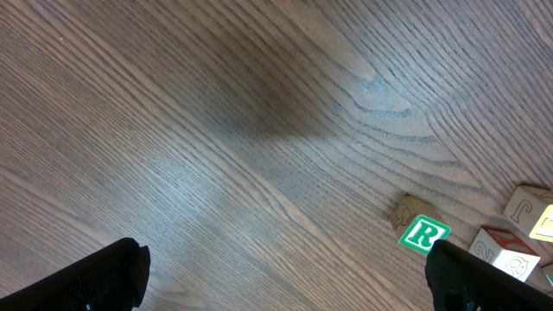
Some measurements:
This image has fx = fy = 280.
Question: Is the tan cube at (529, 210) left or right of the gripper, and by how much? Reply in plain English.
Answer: Something like 19.2 centimeters to the right.

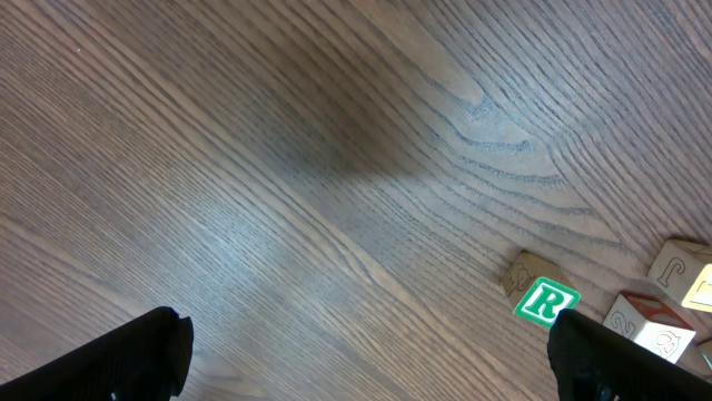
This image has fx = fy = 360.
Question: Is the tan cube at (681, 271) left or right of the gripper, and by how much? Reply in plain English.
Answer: Something like 19.2 centimeters to the right.

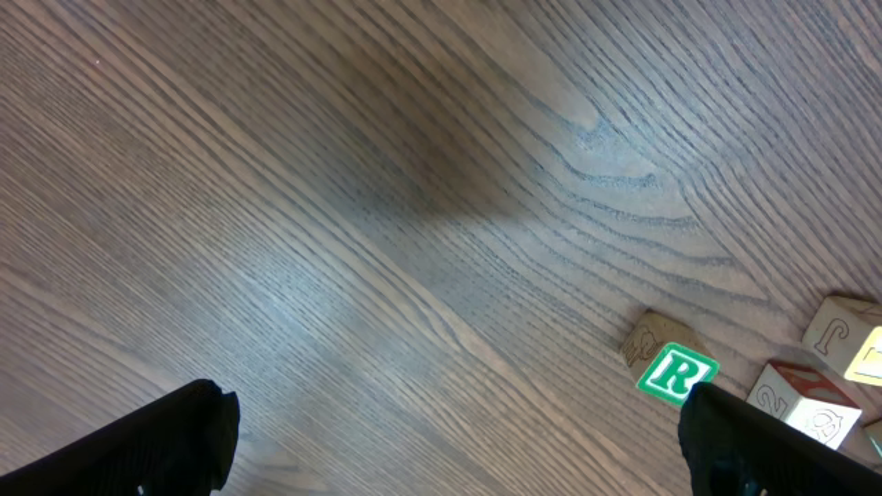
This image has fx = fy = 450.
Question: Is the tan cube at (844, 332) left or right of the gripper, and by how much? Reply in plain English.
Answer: Something like 19.2 centimeters to the right.

